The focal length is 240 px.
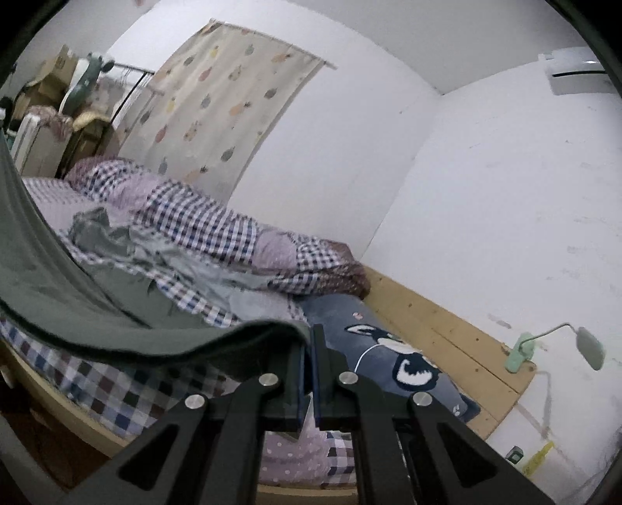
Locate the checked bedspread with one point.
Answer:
[116,392]

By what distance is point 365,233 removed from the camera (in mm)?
1788

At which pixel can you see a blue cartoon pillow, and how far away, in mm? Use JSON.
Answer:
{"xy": [392, 350], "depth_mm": 664}

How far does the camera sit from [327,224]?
1712 mm

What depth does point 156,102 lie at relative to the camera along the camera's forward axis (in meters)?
1.22

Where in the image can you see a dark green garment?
[116,329]

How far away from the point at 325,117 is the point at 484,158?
1.15 metres

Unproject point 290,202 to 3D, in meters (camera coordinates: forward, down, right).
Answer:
(1.626, -0.472, -0.112)

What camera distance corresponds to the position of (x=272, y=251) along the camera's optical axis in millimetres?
1219

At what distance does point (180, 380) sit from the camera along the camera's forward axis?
361 mm

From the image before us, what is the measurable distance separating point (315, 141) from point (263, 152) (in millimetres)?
386

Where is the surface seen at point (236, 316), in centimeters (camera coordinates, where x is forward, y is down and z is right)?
(77.2, 15.8, -23.9)

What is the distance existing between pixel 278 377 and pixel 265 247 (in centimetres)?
116.2

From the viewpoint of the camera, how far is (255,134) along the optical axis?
1.47 metres

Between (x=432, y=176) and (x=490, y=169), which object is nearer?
(x=490, y=169)

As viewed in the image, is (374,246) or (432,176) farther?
(374,246)

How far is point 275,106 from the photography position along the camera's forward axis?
4.731ft

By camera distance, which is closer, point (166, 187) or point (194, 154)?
point (166, 187)

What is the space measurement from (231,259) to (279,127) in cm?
104.0

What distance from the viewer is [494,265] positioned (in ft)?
2.47
